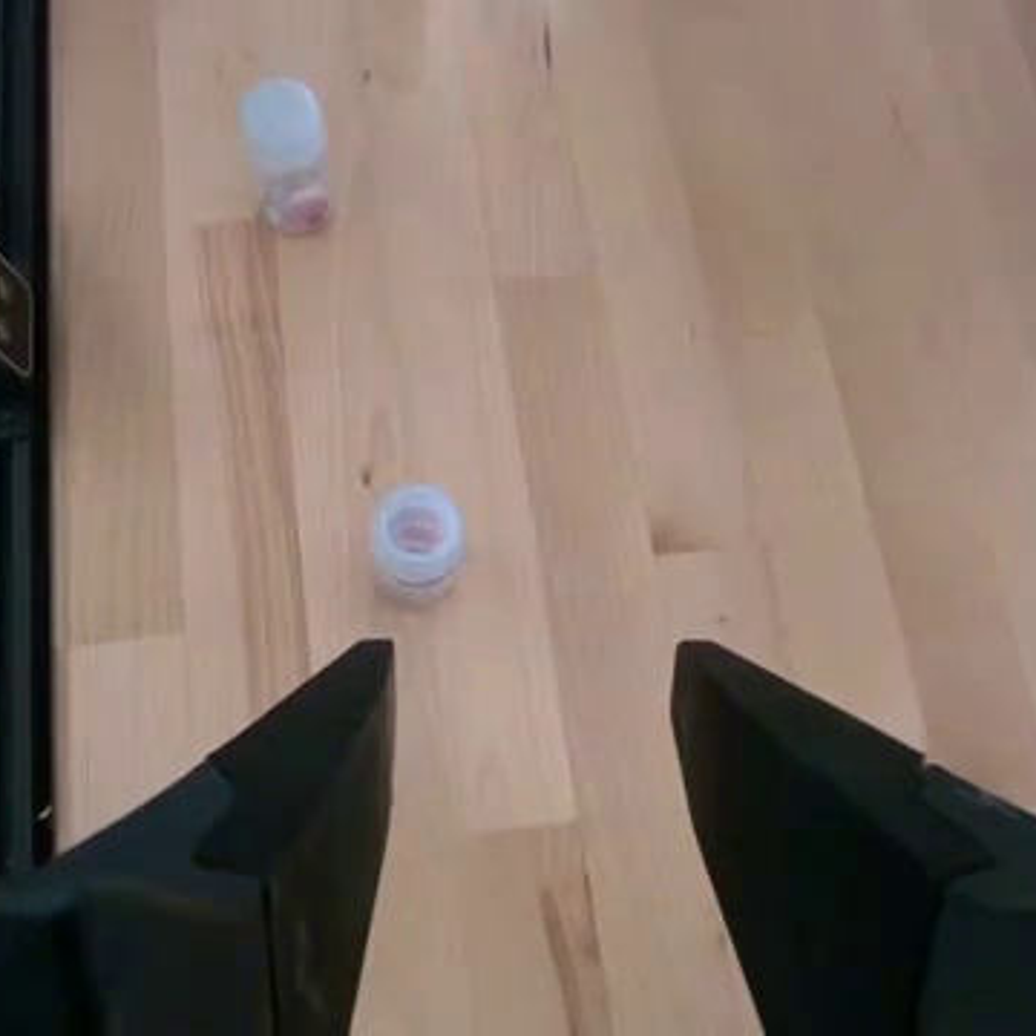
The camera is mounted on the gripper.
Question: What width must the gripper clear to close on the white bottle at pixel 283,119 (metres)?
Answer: 0.029 m.

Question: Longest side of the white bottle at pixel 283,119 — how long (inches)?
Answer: 2.5 in.

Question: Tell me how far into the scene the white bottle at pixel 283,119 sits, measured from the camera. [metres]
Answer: 0.359 m.

